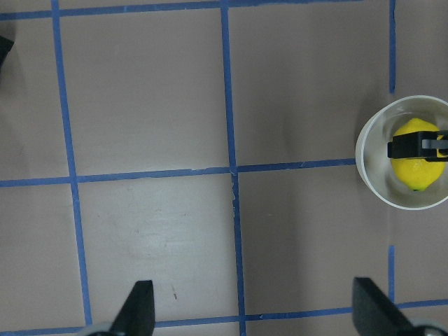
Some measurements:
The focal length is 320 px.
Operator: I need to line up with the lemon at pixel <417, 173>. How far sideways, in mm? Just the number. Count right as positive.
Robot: +241
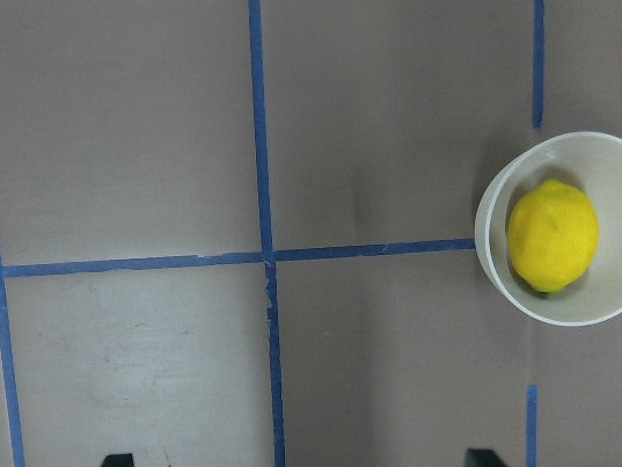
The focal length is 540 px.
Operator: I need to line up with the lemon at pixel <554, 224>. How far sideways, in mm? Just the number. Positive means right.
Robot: +223
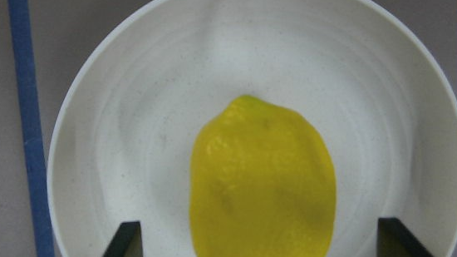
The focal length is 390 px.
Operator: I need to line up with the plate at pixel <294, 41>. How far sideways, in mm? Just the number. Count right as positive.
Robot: +21
